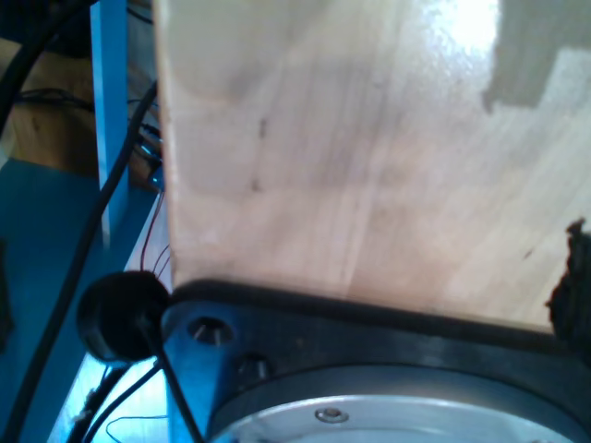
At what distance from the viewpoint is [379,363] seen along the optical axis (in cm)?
13.9

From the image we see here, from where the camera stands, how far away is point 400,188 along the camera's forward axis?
0.395ft

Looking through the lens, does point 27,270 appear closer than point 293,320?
No

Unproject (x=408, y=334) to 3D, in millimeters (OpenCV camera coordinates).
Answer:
(30, 28, 145)

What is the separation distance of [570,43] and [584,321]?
0.061m

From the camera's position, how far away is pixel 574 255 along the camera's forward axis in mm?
126

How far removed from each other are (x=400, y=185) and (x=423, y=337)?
4.6 cm

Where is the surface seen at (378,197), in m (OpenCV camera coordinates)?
(0.019, -0.006, 0.123)

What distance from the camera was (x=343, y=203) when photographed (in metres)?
0.125

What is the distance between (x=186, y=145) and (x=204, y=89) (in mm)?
15

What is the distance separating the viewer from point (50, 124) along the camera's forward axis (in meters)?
1.190

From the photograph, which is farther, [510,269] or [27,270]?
[27,270]

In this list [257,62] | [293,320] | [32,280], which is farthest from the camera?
[32,280]

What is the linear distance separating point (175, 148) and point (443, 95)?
5.5 cm

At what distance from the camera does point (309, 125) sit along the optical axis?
112mm

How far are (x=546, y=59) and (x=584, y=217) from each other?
4.0 centimetres

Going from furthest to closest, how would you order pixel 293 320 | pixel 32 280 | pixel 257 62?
1. pixel 32 280
2. pixel 293 320
3. pixel 257 62

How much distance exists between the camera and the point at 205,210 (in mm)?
130

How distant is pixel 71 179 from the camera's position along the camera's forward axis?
128.2 centimetres

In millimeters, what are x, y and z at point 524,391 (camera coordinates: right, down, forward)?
(57, 41, 140)

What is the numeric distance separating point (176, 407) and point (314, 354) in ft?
0.180

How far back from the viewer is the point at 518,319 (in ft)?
0.478

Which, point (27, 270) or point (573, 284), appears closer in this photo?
point (573, 284)
